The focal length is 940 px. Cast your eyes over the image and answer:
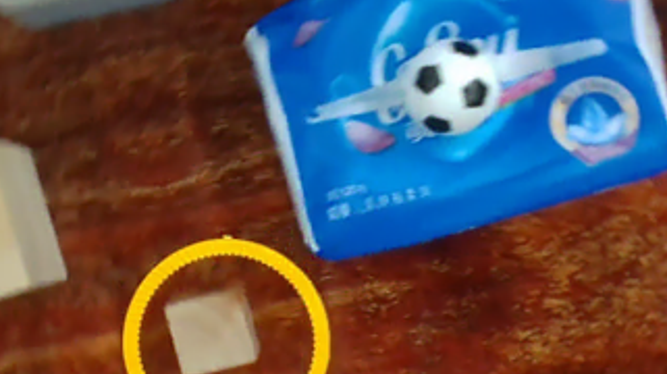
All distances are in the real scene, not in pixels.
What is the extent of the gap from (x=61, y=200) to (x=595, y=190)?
218 mm

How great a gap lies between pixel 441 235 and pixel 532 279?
0.06 metres

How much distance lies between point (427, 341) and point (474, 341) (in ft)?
0.07

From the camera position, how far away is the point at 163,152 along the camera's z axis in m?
0.40

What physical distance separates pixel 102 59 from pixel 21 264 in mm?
106

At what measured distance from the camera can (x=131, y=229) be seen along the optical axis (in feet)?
1.30

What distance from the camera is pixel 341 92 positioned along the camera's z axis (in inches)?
14.26

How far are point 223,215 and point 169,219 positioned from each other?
0.077ft

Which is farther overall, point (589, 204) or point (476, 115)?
point (589, 204)

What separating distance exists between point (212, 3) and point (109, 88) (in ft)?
0.19

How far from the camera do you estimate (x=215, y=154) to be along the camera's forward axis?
401 mm

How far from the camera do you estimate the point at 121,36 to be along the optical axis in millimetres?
401

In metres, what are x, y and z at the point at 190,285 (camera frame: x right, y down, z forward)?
(-0.061, 0.042, 0.398)

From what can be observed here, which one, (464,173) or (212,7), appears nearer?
(464,173)

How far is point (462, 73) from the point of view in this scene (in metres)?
0.35

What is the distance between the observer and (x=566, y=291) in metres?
0.41

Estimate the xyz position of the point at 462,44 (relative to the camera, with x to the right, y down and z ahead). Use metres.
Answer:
(0.046, -0.051, 0.354)

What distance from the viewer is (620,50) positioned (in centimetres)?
36.8

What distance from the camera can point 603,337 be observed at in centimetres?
40.6

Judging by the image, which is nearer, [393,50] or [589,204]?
[393,50]

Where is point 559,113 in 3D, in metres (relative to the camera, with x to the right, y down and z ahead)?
(0.085, -0.027, 0.372)
